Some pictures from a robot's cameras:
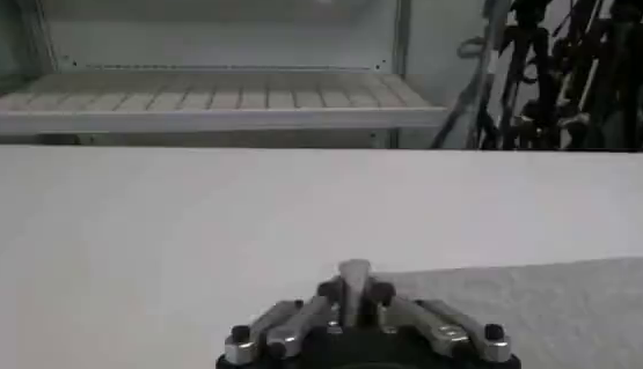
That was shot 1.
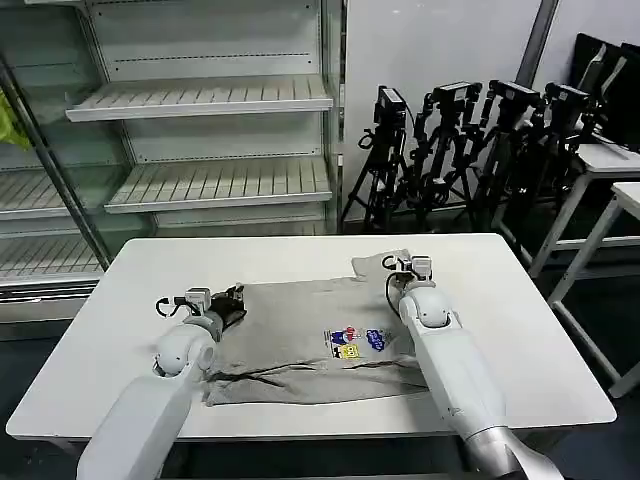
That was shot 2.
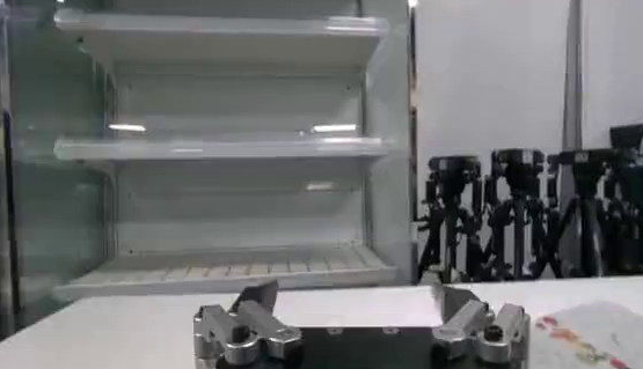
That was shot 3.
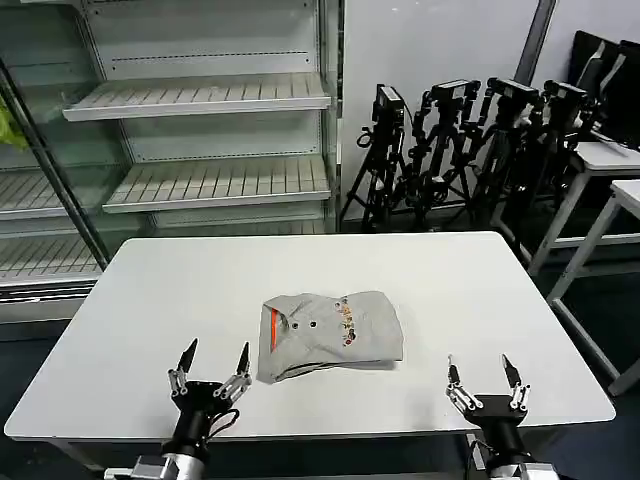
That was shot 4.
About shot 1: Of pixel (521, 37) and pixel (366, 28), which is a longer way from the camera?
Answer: pixel (366, 28)
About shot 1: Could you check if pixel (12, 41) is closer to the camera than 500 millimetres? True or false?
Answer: false
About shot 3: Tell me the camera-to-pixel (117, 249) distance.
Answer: 1375 millimetres
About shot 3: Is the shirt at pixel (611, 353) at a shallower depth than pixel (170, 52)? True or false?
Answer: true
